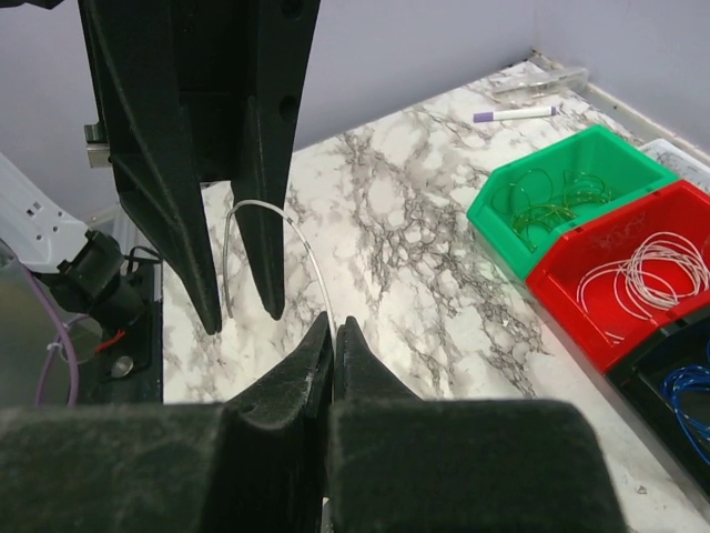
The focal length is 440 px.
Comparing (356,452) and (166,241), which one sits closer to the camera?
(356,452)

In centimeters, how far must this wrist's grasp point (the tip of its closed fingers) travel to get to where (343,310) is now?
38.4

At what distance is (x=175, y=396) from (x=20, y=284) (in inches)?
16.81

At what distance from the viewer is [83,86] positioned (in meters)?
0.655

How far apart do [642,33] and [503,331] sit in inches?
18.17

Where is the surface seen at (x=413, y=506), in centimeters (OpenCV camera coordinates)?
(0.4, 1.6, 2.9)

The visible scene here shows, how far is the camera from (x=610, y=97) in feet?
2.206

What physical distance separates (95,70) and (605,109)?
2.359 feet

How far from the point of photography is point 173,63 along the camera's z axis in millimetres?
132

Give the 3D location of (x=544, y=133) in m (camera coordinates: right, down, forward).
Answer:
(0.278, -0.203, 0.646)

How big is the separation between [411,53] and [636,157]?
446 millimetres

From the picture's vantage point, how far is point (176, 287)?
62.9 centimetres

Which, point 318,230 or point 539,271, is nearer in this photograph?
point 539,271

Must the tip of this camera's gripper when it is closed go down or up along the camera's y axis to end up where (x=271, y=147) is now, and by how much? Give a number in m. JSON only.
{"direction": "up", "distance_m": 0.064}

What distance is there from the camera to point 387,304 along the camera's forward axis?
522mm

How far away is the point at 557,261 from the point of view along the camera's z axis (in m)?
0.439

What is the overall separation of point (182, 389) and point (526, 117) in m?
0.630

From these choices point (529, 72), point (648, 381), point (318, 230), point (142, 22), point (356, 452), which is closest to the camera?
point (356, 452)

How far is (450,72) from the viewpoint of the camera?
81.1cm

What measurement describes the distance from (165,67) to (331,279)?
1.454ft

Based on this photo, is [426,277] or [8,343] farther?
[8,343]

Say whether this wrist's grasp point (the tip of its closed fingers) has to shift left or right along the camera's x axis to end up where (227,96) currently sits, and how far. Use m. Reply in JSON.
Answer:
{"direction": "left", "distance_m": 0.045}

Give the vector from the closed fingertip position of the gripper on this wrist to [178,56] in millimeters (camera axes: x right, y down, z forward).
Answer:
(-57, -94, 1)

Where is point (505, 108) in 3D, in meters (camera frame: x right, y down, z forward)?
(0.240, -0.264, 0.707)

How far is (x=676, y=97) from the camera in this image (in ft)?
1.863

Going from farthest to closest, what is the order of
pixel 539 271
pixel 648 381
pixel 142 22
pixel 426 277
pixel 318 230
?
pixel 318 230 > pixel 426 277 > pixel 539 271 > pixel 648 381 > pixel 142 22

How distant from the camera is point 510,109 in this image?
701mm
